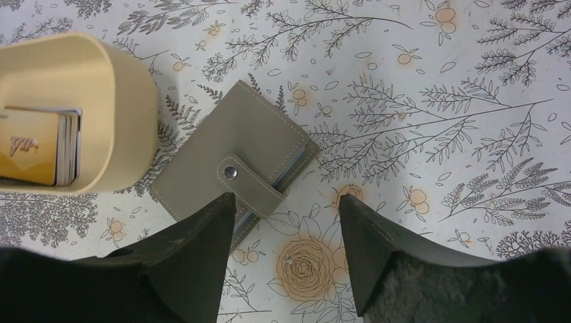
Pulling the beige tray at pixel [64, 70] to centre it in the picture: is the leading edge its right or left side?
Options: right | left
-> right
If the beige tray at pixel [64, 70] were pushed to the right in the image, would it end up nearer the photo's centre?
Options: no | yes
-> yes
